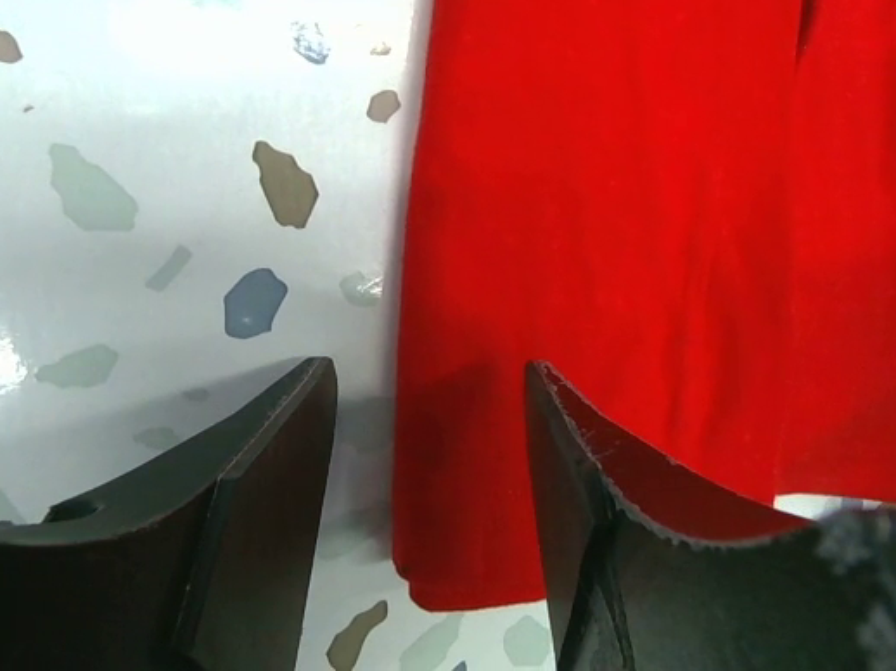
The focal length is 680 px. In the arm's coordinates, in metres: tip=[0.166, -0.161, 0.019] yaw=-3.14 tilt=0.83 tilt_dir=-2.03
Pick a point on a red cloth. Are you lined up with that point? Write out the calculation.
Red cloth: at (716, 64)
Where the gripper would land if lowered vertically: (410, 362)
Offset right in the image ≈ 0.097 m
Offset up in the image ≈ 0.076 m
Image right, in the arm's axes = (cos(yaw), sin(yaw)) = (cos(-3.14), sin(-3.14)) = (-1.000, -0.002)
Image up, in the arm's axes = (-sin(yaw), cos(yaw)) = (0.002, -1.000)
Move = offset right × image right + offset up × image up = 0.097 × (-1.000, -0.002) + 0.076 × (0.002, -1.000) = (-0.097, -0.076) m
New position = tip + move = (0.166, -0.161) + (-0.097, -0.076) = (0.069, -0.237) m
Distance to move = √((-0.097)² + (-0.076)²) = 0.123 m
Lined up (within 0.02 m)? 0.123 ≥ 0.02, so no
